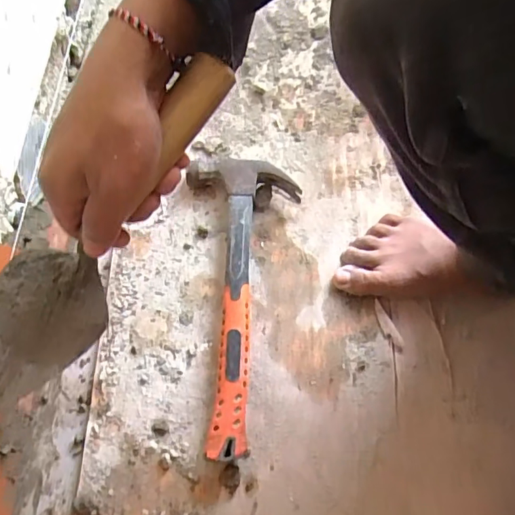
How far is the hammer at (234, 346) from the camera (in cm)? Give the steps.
Edges: (225, 157), (244, 457)
Real span parallel to the image plane ≈ 30.9 cm
Span in pixels = √((244 - 225)² + (457 - 157)²) = 301 px
Focal length ≈ 500 px
Depth = focal length · real span / span in pixels = 500 · 30.9 / 301 = 51.3 cm
